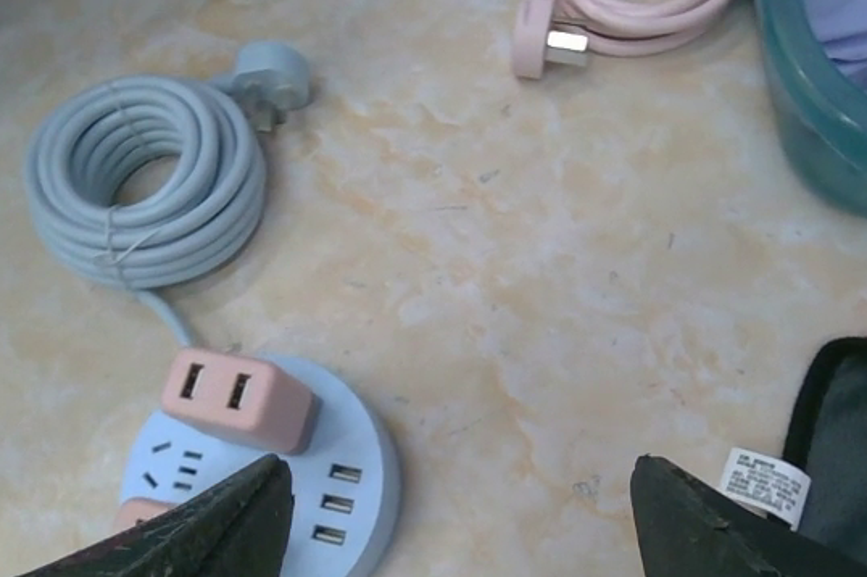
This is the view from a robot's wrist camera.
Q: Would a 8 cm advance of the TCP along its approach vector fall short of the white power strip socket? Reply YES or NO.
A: NO
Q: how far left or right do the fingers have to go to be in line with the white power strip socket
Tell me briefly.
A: 4.7 cm to the left, approximately.
